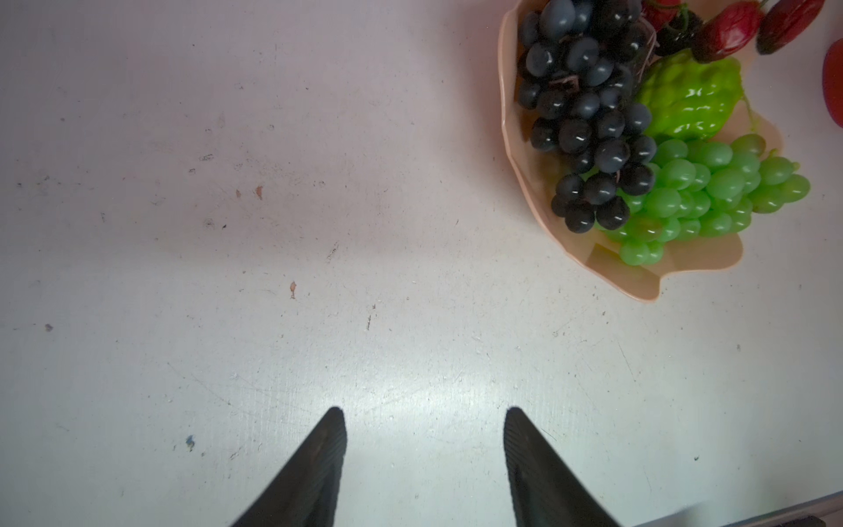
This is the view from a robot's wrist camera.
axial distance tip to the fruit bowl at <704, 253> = 14.4 centimeters.
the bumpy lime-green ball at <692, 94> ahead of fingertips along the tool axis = 16.2 centimeters.
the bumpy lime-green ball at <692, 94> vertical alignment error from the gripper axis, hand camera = 9.2 centimeters up.
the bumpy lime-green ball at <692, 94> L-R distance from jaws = 18.5 centimeters right.
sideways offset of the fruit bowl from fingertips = 22.2 centimeters right.
